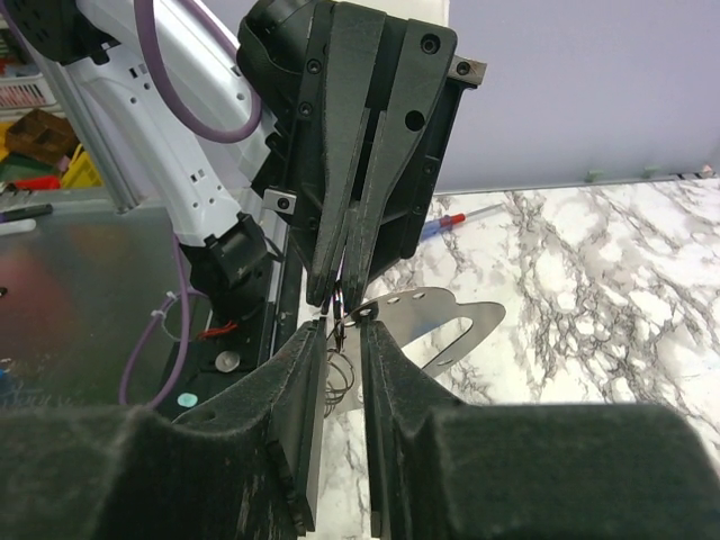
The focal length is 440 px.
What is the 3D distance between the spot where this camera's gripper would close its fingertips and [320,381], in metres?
0.030

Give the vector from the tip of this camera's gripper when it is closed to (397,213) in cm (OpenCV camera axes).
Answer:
(2.1, -4.6, 4.4)

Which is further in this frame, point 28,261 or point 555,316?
point 28,261

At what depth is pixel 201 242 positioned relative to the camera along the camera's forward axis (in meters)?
0.463

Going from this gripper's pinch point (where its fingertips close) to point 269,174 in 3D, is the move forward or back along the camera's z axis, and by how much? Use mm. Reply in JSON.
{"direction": "forward", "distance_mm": 169}

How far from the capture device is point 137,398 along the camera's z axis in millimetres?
507

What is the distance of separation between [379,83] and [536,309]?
0.461 meters

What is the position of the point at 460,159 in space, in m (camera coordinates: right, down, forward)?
(0.170, -0.200, 0.772)

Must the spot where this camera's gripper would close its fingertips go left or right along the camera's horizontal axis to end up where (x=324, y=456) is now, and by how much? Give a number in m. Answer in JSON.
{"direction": "left", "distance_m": 0.034}

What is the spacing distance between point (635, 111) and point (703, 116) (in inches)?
4.81

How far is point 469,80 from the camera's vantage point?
19.2 centimetres

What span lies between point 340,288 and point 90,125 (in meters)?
0.705

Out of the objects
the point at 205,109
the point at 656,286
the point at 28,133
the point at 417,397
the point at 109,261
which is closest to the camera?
the point at 417,397

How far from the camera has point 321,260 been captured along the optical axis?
0.456 feet

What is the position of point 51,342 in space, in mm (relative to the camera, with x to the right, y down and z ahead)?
(-412, 92, 576)

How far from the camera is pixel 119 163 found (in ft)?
2.422

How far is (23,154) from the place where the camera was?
75.33 inches

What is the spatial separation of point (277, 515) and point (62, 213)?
0.904 m

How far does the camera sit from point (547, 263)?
0.620 meters

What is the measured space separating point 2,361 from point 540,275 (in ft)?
2.348

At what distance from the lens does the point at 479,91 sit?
689mm

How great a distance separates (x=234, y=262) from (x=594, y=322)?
43.9 centimetres

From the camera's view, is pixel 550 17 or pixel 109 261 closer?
pixel 550 17

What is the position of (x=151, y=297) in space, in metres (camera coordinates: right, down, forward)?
(-0.300, 0.034, 0.621)

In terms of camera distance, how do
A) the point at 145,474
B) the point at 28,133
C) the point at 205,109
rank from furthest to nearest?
the point at 28,133 > the point at 205,109 > the point at 145,474

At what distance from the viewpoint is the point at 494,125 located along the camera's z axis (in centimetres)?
73.0

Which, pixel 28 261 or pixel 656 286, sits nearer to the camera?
pixel 656 286
